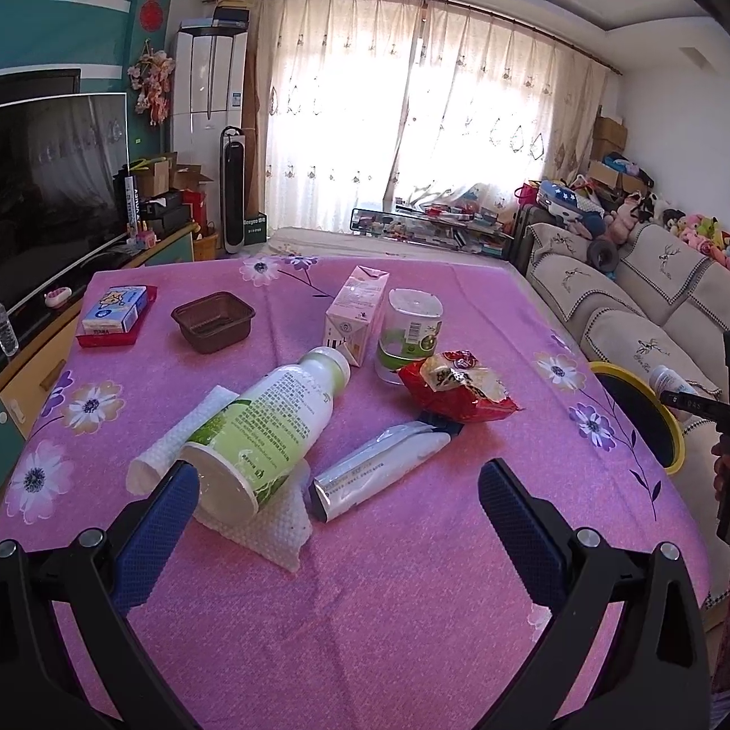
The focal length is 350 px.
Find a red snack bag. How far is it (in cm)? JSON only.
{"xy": [448, 383], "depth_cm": 24.2}
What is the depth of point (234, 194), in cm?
210.0
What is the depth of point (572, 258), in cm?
171.5
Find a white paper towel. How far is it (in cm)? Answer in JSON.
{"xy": [279, 530], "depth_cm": 17.4}
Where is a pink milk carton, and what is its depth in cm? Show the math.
Pixel: (354, 310)
Edge pixels: (330, 305), (375, 321)
Apparent span = √((375 - 330)² + (321 - 305)²) = 48 px
True span ≈ 4.2 cm
Depth = focal length · true span / apparent span = 350 · 4.2 / 48 = 30.6 cm
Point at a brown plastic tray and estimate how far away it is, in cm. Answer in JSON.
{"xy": [217, 313], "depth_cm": 35.4}
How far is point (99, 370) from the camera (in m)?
0.279
